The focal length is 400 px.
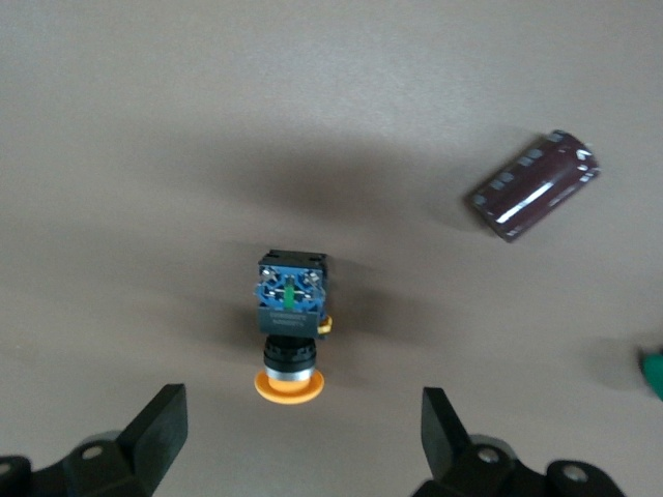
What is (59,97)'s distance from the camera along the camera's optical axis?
209 millimetres

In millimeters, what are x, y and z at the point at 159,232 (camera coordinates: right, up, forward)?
(-99, 10, 226)

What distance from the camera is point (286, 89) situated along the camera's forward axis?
20.1 centimetres

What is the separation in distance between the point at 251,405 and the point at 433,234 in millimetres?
157

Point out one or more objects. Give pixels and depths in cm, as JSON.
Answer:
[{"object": "dark cylinder", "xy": [534, 185], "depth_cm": 18.4}, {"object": "yellow button", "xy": [289, 322], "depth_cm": 20.8}]

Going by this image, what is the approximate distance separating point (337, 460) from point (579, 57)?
269mm

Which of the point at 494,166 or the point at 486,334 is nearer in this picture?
the point at 494,166

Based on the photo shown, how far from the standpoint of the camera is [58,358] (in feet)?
0.835

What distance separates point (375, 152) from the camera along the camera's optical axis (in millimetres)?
207

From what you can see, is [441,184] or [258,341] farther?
[258,341]

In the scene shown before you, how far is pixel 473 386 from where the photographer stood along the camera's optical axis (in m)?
0.243

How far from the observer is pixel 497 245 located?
21.7cm

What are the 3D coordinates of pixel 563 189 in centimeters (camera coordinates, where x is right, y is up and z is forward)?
(10.6, 2.8, 18.4)

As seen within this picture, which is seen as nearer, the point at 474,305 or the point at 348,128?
the point at 348,128

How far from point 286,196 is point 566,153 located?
5.39 inches

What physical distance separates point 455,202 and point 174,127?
15.3cm

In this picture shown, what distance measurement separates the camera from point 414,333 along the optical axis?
0.235 metres

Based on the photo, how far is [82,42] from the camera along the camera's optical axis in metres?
0.200
